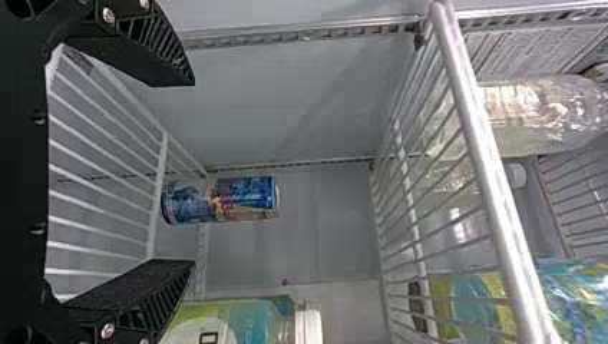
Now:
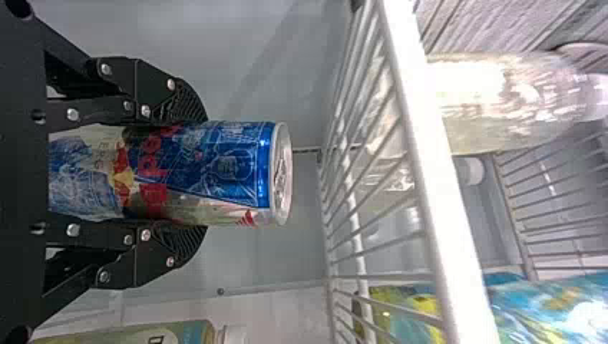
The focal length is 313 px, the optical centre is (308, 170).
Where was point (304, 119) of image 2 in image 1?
[362, 132]
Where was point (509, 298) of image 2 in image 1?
[550, 267]
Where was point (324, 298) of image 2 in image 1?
[378, 290]
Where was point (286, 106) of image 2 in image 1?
[348, 121]
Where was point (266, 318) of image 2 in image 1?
[326, 306]
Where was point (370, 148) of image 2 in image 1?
[431, 153]
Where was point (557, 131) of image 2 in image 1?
[587, 138]
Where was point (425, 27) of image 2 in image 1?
[473, 55]
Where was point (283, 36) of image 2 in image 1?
[356, 66]
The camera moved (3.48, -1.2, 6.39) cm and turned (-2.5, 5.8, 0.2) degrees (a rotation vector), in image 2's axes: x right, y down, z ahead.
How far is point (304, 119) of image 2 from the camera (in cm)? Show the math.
In image 1: (362, 132)
Lens distortion: small
With the camera's turn undone = (362, 132) rotated by (2.5, -5.8, -0.2) degrees = (330, 118)
Shift in x = 330 - 304 = 26 px
Pixels from centre = 330 - 308 = 22 px
Depth = (focal length × move right - pixels from centre × move ahead) / shift = (313 × 3.48 - 22 × 6.39) / 26 = (1089.24 - 140.58) / 26 = 948.66 / 26 = 36.5 cm
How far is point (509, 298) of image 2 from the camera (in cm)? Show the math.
In image 1: (550, 267)
Lens distortion: small
With the camera's turn undone = (550, 267) rotated by (2.5, -5.8, -0.2) degrees = (501, 245)
Shift in y = 245 - 298 = -53 px
Pixels from centre = 245 - 170 = 75 px
Depth = (focal length × move down - pixels from centre × move ahead) / shift = (313 × (-1.2) - 75 × 6.39) / (-53) = (-375.6 - 479.25) / (-53) = -854.85 / (-53) = 16.1 cm
